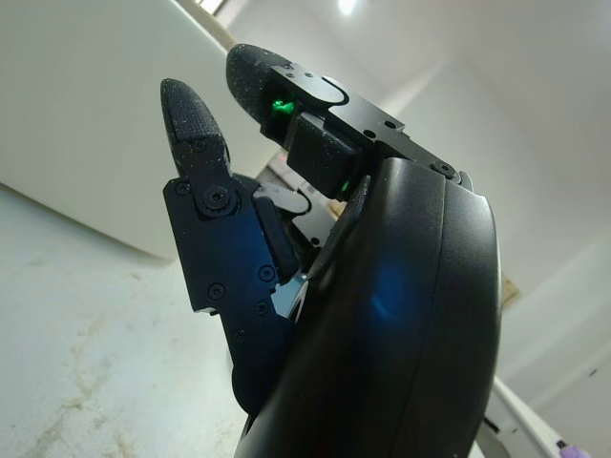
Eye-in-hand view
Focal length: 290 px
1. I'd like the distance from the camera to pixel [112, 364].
Around 6.4 in.
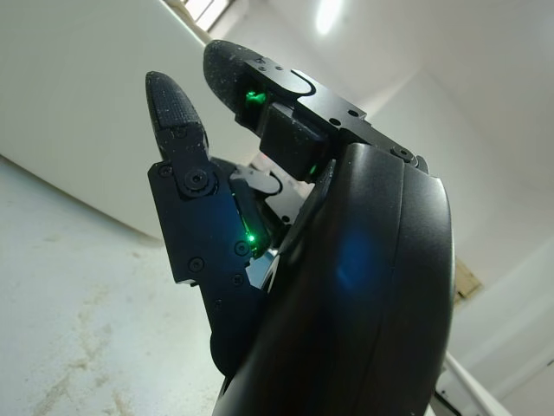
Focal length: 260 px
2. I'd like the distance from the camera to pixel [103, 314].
Around 6.7 in.
